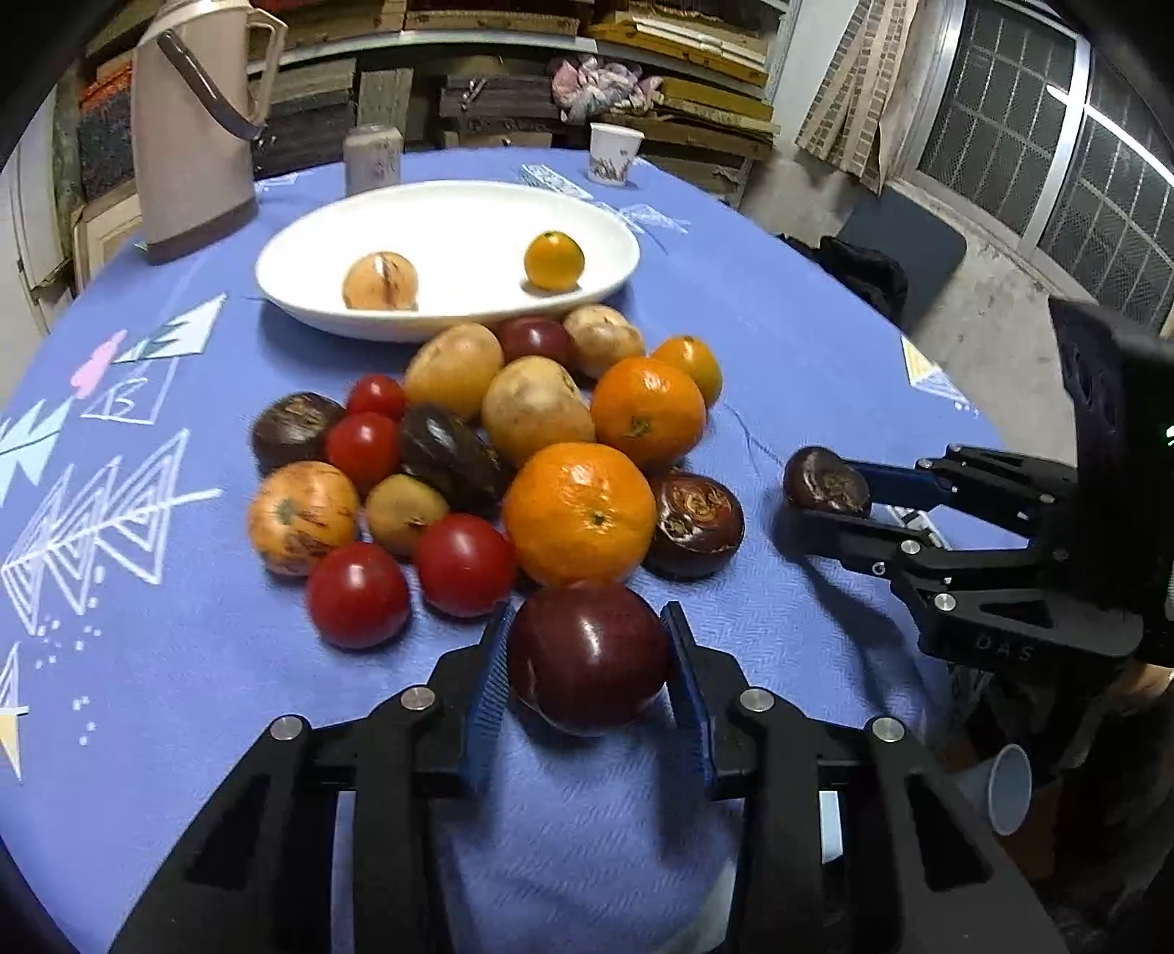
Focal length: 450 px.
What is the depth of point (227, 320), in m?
0.217
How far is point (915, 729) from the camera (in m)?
0.128
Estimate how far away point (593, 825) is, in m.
0.103
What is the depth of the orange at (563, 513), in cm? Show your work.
True size ≈ 4.6 cm
Opposite edges: (503, 518), (655, 507)
Apparent size = sqrt((655 - 503)^2 + (518 - 507)^2) = 152 px
Depth = focal length * true size / apparent size = 450 * 4.6 / 152 = 13.6 cm
